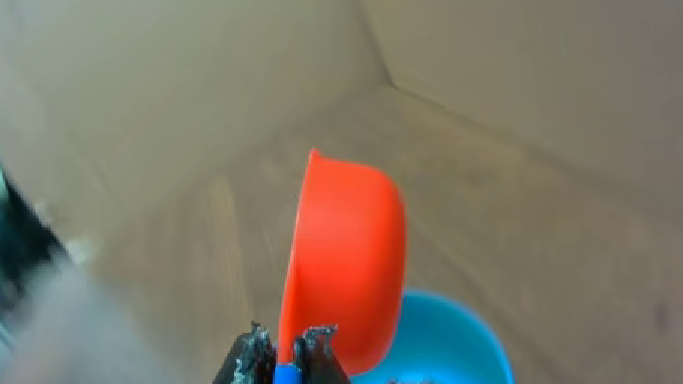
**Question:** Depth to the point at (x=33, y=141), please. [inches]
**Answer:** Seen from the camera, the point at (x=33, y=141) lies at a depth of 34.9 inches.

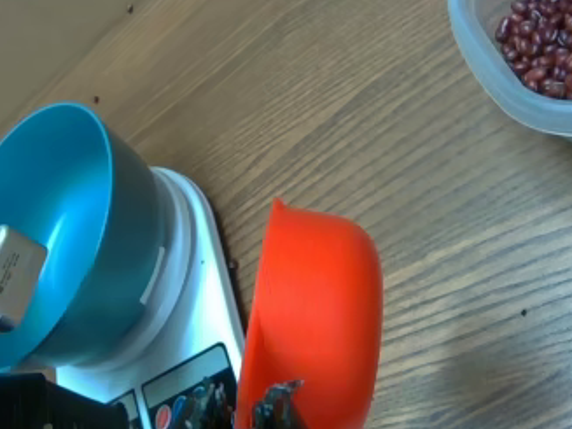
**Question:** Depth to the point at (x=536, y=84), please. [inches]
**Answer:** Seen from the camera, the point at (x=536, y=84) lies at a depth of 9.9 inches.

